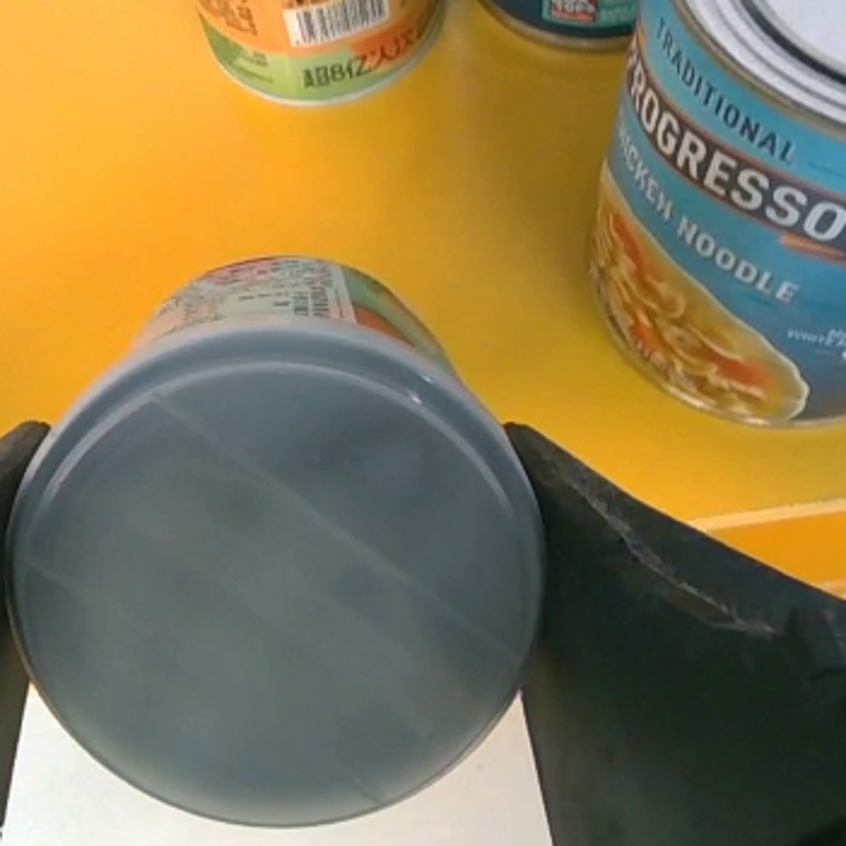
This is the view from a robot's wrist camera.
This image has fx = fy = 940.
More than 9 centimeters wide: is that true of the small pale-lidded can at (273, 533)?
No

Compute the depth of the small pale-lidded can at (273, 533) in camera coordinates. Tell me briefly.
From the viewpoint of this photo, the small pale-lidded can at (273, 533) is 11.1 centimeters away.

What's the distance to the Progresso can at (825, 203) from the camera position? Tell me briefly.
From the lens, the Progresso can at (825, 203) is about 13.9 centimeters away.

